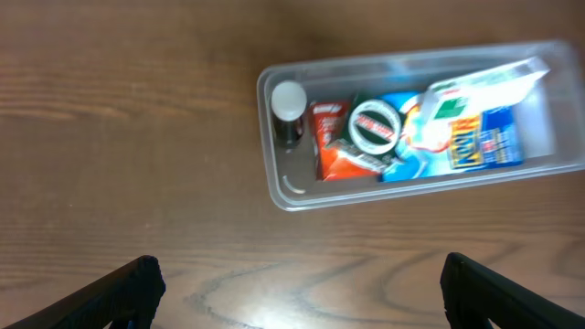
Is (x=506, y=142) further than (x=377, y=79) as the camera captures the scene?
Yes

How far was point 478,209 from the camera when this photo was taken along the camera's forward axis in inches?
14.61

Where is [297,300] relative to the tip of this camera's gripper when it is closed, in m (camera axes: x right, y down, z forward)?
(0.003, 0.122, 0.245)

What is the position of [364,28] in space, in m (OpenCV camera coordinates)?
(0.089, -0.178, 0.385)

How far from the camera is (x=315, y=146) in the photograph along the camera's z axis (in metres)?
0.34

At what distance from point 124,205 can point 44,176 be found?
0.10 metres

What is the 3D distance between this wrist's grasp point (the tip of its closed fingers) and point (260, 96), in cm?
19.4

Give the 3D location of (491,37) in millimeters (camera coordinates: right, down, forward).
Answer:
(265, -173, 399)

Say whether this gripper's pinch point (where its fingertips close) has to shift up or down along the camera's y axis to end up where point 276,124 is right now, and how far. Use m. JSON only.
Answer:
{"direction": "up", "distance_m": 0.071}

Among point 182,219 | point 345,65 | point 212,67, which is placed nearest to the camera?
point 345,65

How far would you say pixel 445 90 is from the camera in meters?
0.30

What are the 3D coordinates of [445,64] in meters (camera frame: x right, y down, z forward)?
(0.155, -0.104, 0.305)

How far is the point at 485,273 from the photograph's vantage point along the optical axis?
78 millimetres

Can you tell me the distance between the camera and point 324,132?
0.32 metres

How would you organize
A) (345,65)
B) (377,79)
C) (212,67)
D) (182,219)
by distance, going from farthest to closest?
(212,67), (182,219), (377,79), (345,65)

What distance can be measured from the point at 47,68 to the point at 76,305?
1.322 feet

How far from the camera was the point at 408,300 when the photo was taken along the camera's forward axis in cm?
35.1

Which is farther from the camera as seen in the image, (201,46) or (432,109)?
(201,46)

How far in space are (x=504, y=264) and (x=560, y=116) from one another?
18.5cm

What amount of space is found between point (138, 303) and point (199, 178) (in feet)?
0.91

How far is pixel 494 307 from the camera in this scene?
0.07m

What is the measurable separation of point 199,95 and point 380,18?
25.4cm

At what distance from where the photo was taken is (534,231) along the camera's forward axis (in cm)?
37.4

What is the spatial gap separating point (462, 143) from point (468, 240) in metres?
0.12

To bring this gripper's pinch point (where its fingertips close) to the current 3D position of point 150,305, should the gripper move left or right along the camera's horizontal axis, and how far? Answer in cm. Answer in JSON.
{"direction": "left", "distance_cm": 4.1}

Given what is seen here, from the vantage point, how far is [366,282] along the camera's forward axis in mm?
349
